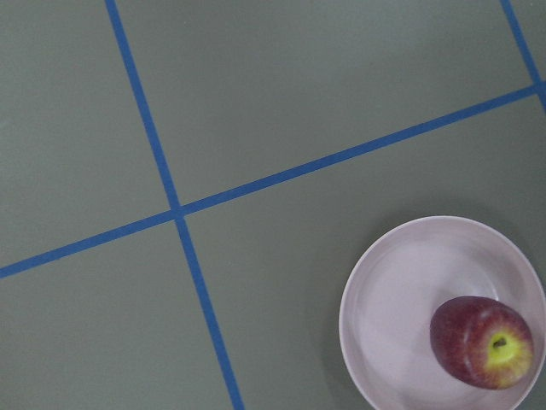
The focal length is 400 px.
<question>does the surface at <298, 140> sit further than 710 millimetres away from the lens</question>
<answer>Nope.</answer>
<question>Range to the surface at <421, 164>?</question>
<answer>408 millimetres.</answer>
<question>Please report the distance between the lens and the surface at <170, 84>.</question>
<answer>408 millimetres.</answer>
